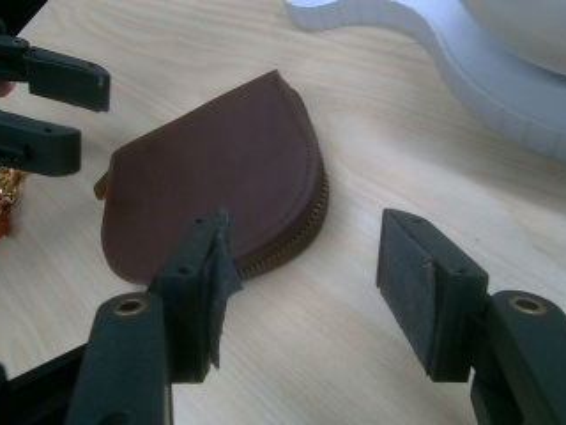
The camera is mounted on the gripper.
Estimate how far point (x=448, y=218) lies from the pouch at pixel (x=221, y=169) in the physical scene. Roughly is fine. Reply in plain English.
From the pouch at pixel (x=221, y=169) to point (x=448, y=218) it is 4 in.
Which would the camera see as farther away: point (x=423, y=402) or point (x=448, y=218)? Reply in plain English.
From the camera's viewpoint, the farther of point (x=423, y=402) and point (x=448, y=218) is point (x=448, y=218).
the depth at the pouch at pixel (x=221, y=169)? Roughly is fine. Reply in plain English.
Seen from the camera, the pouch at pixel (x=221, y=169) lies at a depth of 6 in.
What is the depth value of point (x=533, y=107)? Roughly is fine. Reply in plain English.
Point (x=533, y=107) appears at a camera distance of 5 in.
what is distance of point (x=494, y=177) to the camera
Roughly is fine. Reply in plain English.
Point (x=494, y=177) sits 6 in from the camera.
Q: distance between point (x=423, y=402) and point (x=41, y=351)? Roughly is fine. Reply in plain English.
Point (x=423, y=402) and point (x=41, y=351) are 7 in apart.
